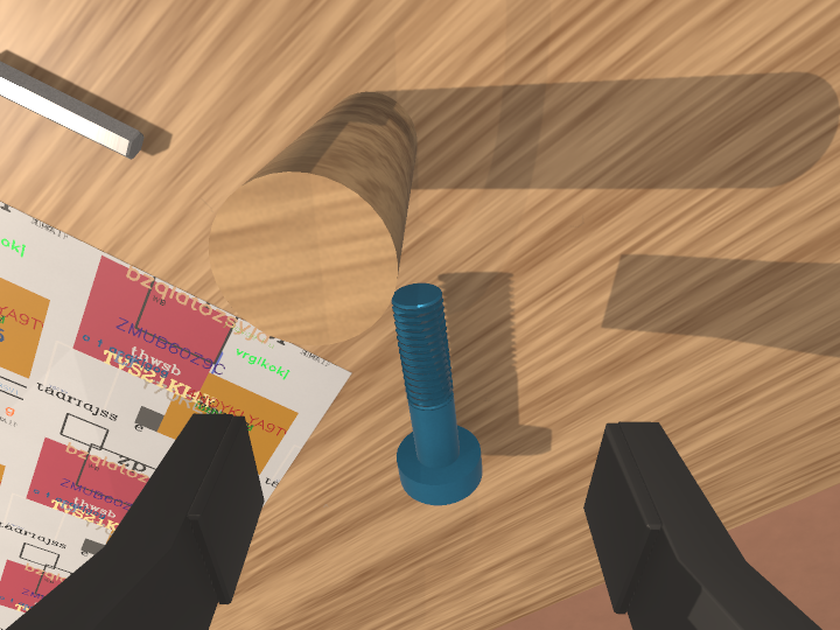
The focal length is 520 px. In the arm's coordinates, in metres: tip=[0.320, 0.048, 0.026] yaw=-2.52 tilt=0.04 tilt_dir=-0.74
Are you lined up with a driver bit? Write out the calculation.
Driver bit: pixel (69, 112)
Going straight down, the gripper lands at: (428, 312)
Error right in the image: about -0.097 m
Error up in the image: about 0.051 m
Image right, in the arm's axes = (cos(yaw), sin(yaw)) = (cos(-2.52), sin(-2.52)) = (-0.813, -0.582)
Image up, in the arm's axes = (-sin(yaw), cos(yaw)) = (0.582, -0.813)
Move = error right * image right + error up * image up = -0.097 * (-0.813, -0.582) + 0.051 * (0.582, -0.813) = (0.109, 0.015) m
New position = tip + move = (0.320, 0.048) + (0.109, 0.015) = (0.429, 0.063) m
Length of the move = sqrt(0.109^2 + 0.015^2) = 0.110 m
Lined up (within 0.02 m)? 0.110 >= 0.02, so no
